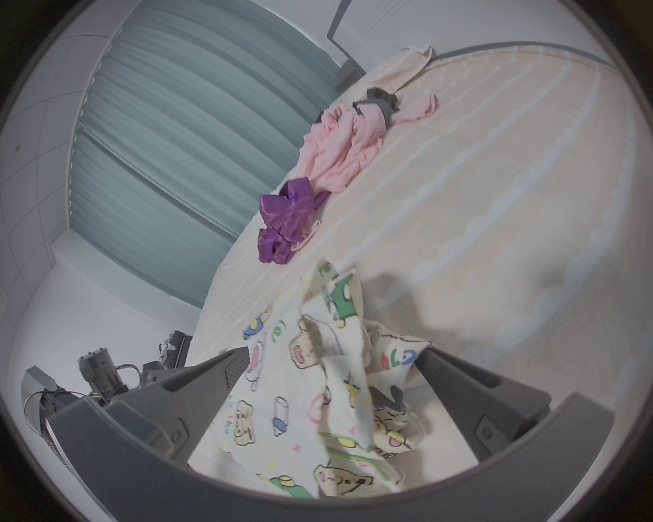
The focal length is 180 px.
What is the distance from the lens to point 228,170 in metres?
1.266

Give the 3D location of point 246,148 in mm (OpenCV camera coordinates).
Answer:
(-633, -902, 1185)

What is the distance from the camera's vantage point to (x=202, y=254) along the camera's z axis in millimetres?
1722

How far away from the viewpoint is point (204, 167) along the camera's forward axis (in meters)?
1.199

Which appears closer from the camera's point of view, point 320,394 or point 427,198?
point 320,394

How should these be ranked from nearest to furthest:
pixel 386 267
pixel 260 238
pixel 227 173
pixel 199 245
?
pixel 386 267 → pixel 260 238 → pixel 227 173 → pixel 199 245

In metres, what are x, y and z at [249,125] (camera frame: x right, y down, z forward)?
(-0.585, -1.040, 1.076)

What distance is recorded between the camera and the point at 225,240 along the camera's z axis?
1.673 m

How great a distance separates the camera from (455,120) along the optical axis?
7.05 inches

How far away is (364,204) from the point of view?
0.247m

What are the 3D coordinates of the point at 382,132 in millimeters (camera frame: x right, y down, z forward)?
(118, -269, 308)

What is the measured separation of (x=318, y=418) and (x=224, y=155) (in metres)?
1.674

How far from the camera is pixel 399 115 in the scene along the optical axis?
29.5 centimetres

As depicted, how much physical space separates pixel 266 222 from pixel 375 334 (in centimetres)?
33.1

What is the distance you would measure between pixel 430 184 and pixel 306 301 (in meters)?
0.180

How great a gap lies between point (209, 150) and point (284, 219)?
1439mm

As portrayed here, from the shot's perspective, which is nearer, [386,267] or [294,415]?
[294,415]

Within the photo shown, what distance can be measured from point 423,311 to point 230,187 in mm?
1682

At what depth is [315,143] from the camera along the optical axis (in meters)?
0.376

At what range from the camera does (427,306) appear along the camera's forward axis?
11.9 cm

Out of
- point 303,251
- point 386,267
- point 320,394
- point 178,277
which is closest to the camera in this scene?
point 320,394

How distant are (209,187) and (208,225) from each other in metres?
0.387

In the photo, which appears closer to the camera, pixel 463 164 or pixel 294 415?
pixel 294 415
